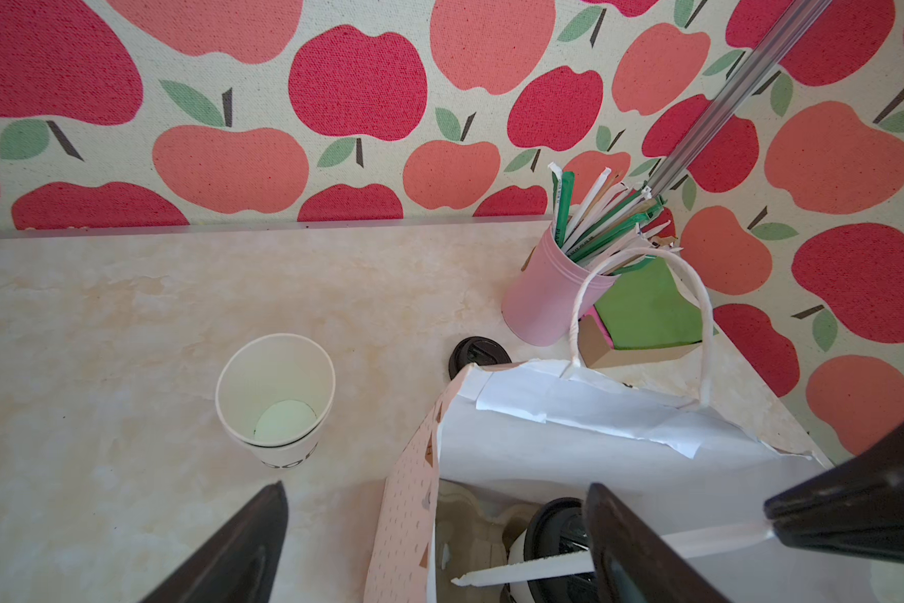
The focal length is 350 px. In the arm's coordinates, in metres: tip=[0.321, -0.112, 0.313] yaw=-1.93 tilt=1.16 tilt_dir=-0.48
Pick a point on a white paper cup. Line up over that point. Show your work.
White paper cup: pixel (275, 387)
Where the gripper would land: (351, 570)
Offset right in the picture ~ -0.098 m
Offset up in the picture ~ 0.135 m
Picture right, in the arm's axes = (cos(yaw), sin(yaw)) = (cos(-1.93), sin(-1.93)) = (-0.352, -0.936)
Picture up, in the arm's axes = (-sin(yaw), cos(yaw)) = (0.936, -0.352)
Move = offset right * picture right + offset up * picture up = -0.098 * (-0.352, -0.936) + 0.135 * (0.936, -0.352) = (0.161, 0.044) m
New position = tip + move = (0.321, -0.112) + (0.161, 0.044) = (0.482, -0.068) m
Distance to move = sqrt(0.161**2 + 0.044**2) = 0.167 m
Lined up to begin with (within 0.02 m)? 0.167 >= 0.02, so no
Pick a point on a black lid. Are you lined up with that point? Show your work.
Black lid: pixel (566, 597)
Where the gripper would land: (351, 570)
Offset right in the picture ~ 0.139 m
Offset up in the picture ~ -0.019 m
Picture right, in the arm's axes = (cos(yaw), sin(yaw)) = (cos(-1.93), sin(-1.93)) = (-0.352, -0.936)
Picture up, in the arm's axes = (-sin(yaw), cos(yaw)) = (0.936, -0.352)
Move = offset right * picture right + offset up * picture up = 0.139 * (-0.352, -0.936) + (-0.019) * (0.936, -0.352) = (-0.067, -0.123) m
New position = tip + move = (0.321, -0.112) + (-0.067, -0.123) = (0.254, -0.235) m
Distance to move = sqrt((-0.067)**2 + (-0.123)**2) = 0.140 m
Lined up (within 0.02 m)? 0.140 >= 0.02, so no
